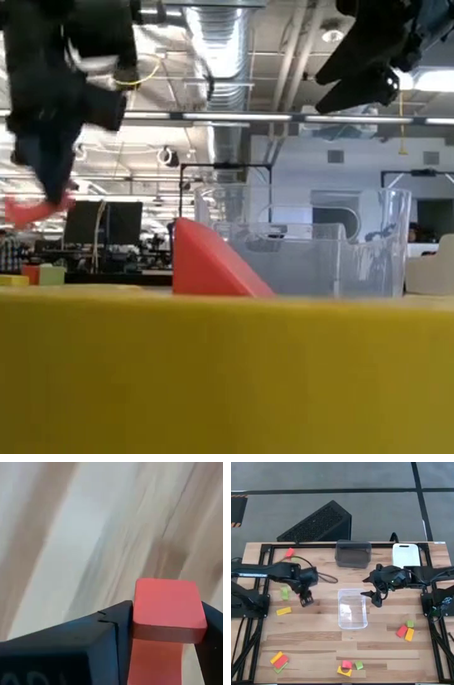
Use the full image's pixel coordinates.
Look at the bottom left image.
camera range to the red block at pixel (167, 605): 9cm
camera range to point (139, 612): 9cm
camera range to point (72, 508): 20cm
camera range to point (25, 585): 21cm
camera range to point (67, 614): 21cm
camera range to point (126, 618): 8cm
